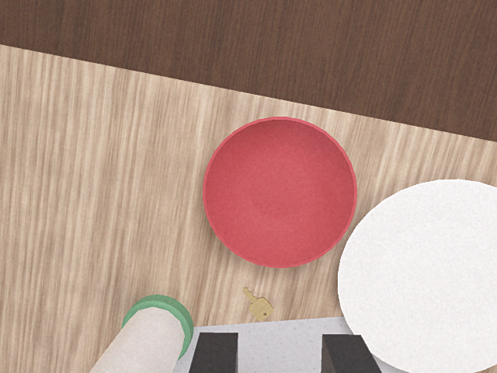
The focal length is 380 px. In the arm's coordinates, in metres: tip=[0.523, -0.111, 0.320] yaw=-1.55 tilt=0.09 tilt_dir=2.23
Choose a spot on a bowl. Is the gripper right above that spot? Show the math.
Bowl: at (279, 192)
Where the gripper would land: (281, 191)
Error right in the image ≈ -0.002 m
Error up in the image ≈ -0.001 m
Image right, in the arm's axes = (cos(yaw), sin(yaw)) = (cos(-1.55), sin(-1.55)) = (0.021, -1.000)
Image up, in the arm's axes = (-sin(yaw), cos(yaw)) = (1.000, 0.021)
Move = error right * image right + error up * image up = -0.002 * (0.021, -1.000) + (-0.001) * (1.000, 0.021) = (-0.001, 0.002) m
Goal = tip + move = (0.523, -0.111) + (-0.001, 0.002) = (0.522, -0.109) m
Distance to move = sqrt((-0.001)^2 + 0.002^2) = 0.002 m
Lined up (within 0.02 m)? 0.002 < 0.02, so yes
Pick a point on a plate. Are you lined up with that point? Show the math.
Plate: at (425, 278)
Where the gripper would land: (281, 191)
Error right in the image ≈ 0.173 m
Error up in the image ≈ -0.101 m
Image right, in the arm's axes = (cos(yaw), sin(yaw)) = (cos(-1.55), sin(-1.55)) = (0.021, -1.000)
Image up, in the arm's axes = (-sin(yaw), cos(yaw)) = (1.000, 0.021)
Move = error right * image right + error up * image up = 0.173 * (0.021, -1.000) + (-0.101) * (1.000, 0.021) = (-0.097, -0.175) m
Goal = tip + move = (0.523, -0.111) + (-0.097, -0.175) = (0.426, -0.286) m
Distance to move = sqrt((-0.097)^2 + (-0.175)^2) = 0.200 m
Lined up (within 0.02 m)? 0.200 >= 0.02, so no
